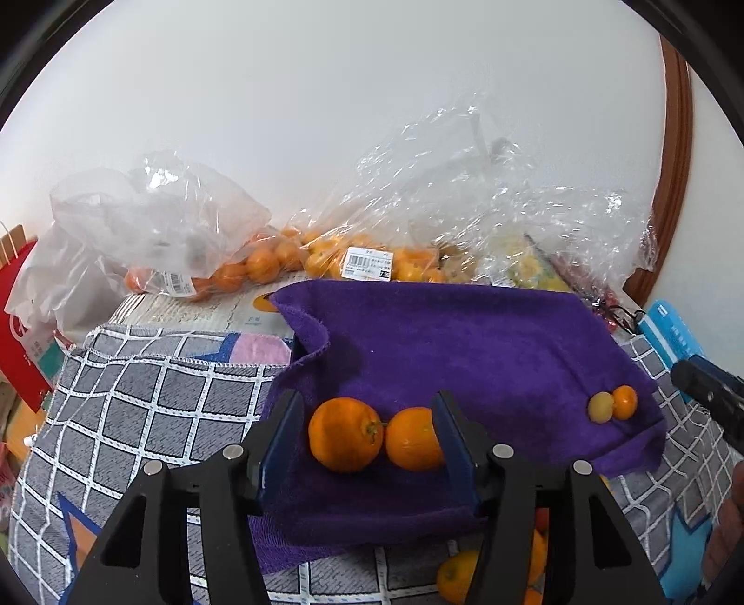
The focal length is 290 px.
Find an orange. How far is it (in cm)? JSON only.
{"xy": [344, 429], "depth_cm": 14.2}
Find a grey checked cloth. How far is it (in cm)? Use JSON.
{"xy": [130, 402], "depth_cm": 15.9}
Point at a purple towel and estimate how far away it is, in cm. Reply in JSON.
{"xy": [523, 360], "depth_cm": 24.5}
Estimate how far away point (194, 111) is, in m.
0.249
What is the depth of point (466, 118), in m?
0.224
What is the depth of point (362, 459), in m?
0.142
